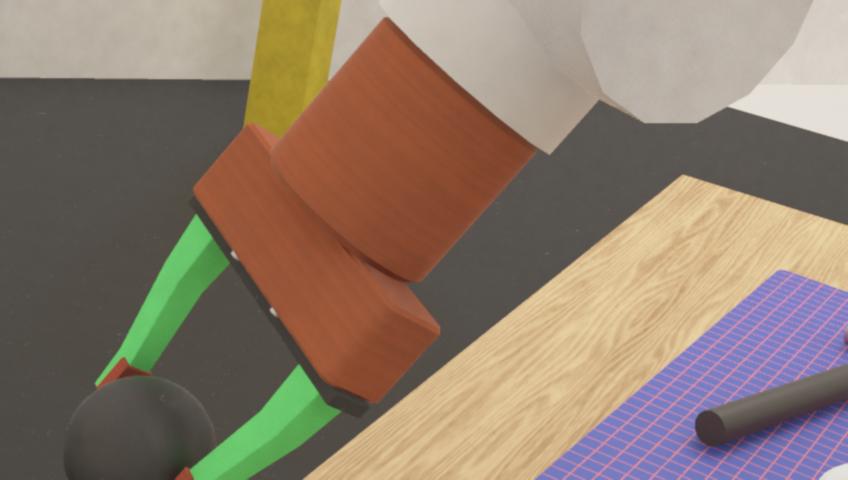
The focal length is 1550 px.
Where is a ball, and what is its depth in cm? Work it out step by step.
Pixel: (137, 432)
Endpoints: (67, 427), (212, 427)
Apparent size = 212 − 67 = 145 px
True size ≈ 5.3 cm
Depth = focal length × true size ÷ apparent size = 1550 × 5.3 ÷ 145 = 56.7 cm
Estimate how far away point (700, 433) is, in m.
1.04
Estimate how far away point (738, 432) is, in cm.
103.3
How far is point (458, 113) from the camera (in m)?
0.52
